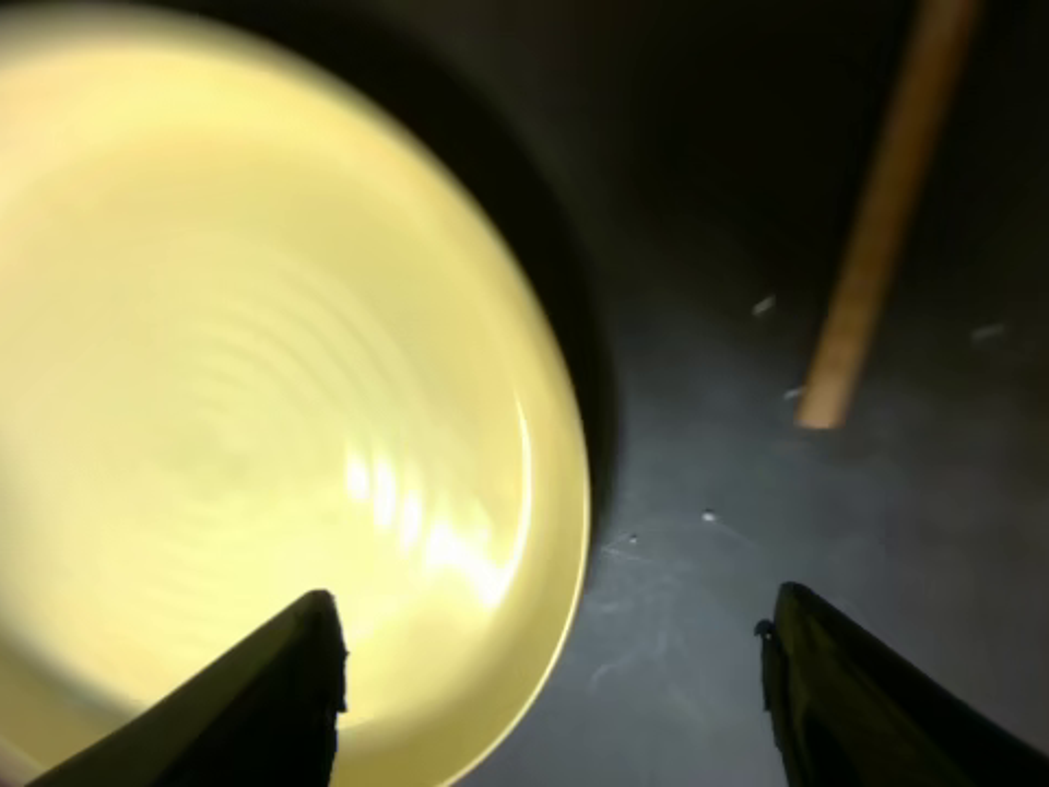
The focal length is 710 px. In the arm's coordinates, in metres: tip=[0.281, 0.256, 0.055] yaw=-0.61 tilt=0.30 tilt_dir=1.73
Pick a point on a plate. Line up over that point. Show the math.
Plate: pixel (178, 374)
Spot straight below the gripper: (603, 492)
Gap right in the picture ≈ -0.097 m
Gap up in the picture ≈ 0.022 m
Picture right, in the arm's axes = (cos(yaw), sin(yaw)) = (cos(-0.61), sin(-0.61)) = (0.820, -0.573)
Picture up, in the arm's axes = (-sin(yaw), cos(yaw)) = (0.573, 0.820)
Move = gap right · picture right + gap up · picture up = -0.097 · (0.820, -0.573) + 0.022 · (0.573, 0.820) = (-0.067, 0.074) m
Target = tip + move = (0.281, 0.256) + (-0.067, 0.074) = (0.214, 0.330) m
Distance to move = √((-0.067)² + 0.074²) = 0.100 m
Lined up already (within 0.02 m)? 0.100 ≥ 0.02, so no
